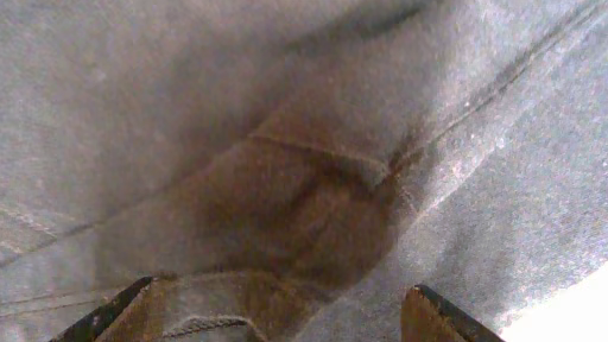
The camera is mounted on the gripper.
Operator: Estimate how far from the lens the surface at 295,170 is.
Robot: About 11.6 cm.
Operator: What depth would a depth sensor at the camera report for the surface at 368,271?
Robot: Estimated at 12.2 cm.
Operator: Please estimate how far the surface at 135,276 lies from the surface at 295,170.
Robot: That's roughly 6.7 cm.
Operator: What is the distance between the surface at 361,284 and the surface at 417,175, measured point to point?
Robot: Close to 3.9 cm.
